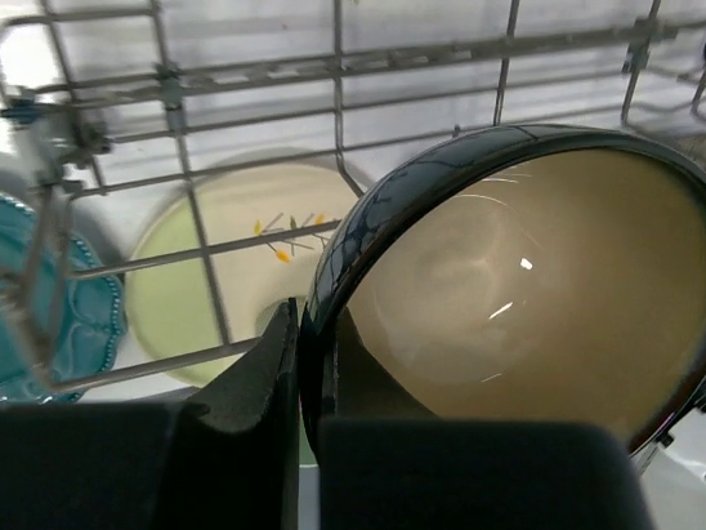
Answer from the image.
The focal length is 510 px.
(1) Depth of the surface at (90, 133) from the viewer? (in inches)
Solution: 10.1
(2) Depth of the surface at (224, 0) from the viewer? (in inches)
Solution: 10.4
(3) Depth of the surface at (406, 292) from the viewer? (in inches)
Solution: 7.2
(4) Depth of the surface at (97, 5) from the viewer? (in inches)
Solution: 9.6
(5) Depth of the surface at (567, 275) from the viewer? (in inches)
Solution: 7.0
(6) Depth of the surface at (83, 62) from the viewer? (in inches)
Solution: 10.2
